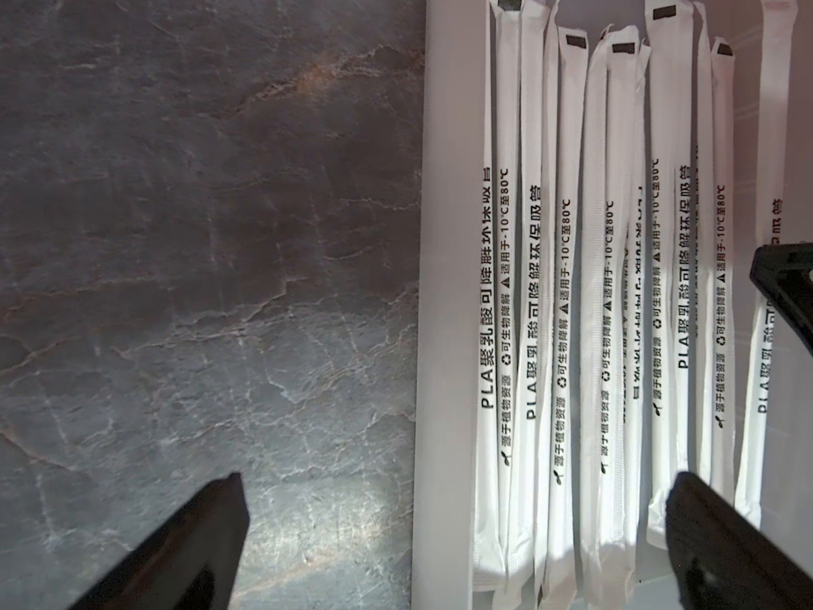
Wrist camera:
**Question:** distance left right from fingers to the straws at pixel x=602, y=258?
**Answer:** 6.7 centimetres to the right.

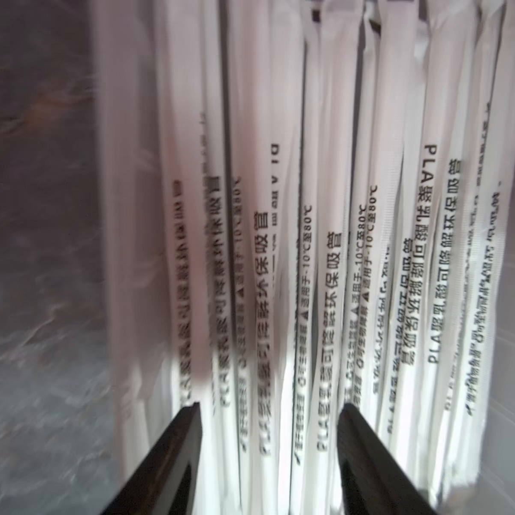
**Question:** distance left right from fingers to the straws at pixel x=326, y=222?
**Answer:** 2.4 centimetres to the right.

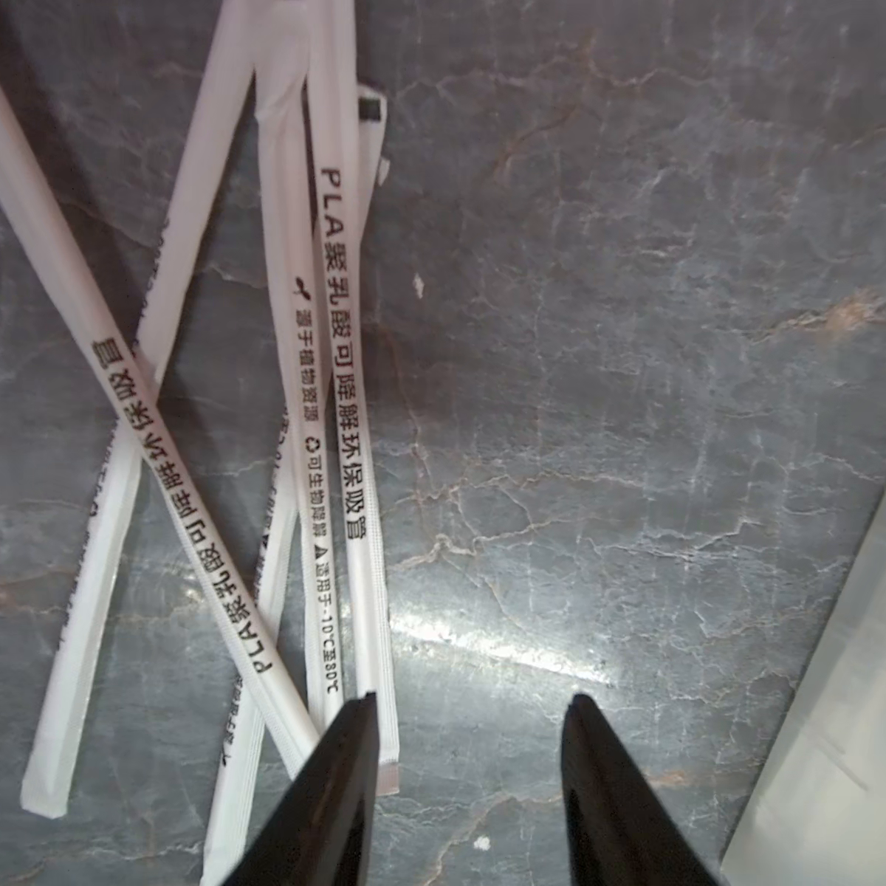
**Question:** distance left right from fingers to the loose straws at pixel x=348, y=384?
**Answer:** 3.2 centimetres to the left.

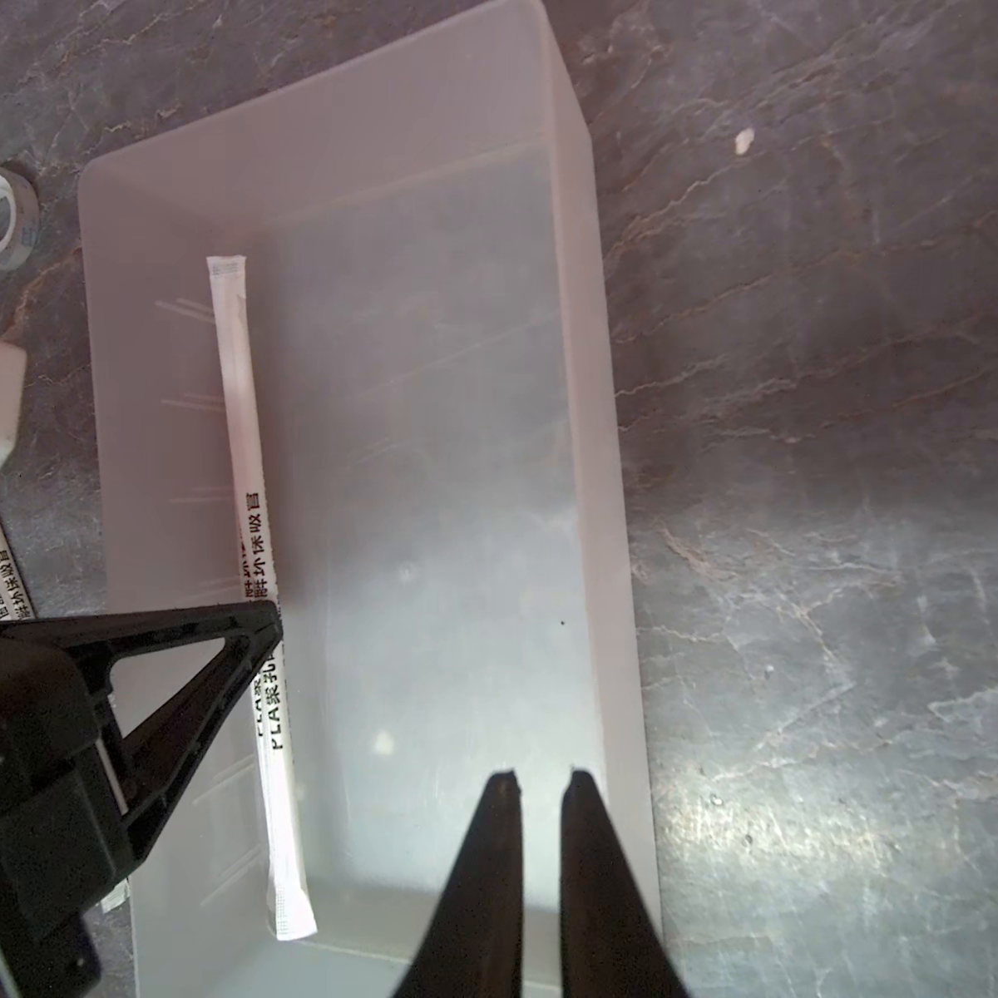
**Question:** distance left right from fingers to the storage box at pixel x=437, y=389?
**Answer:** 3.8 centimetres to the left.

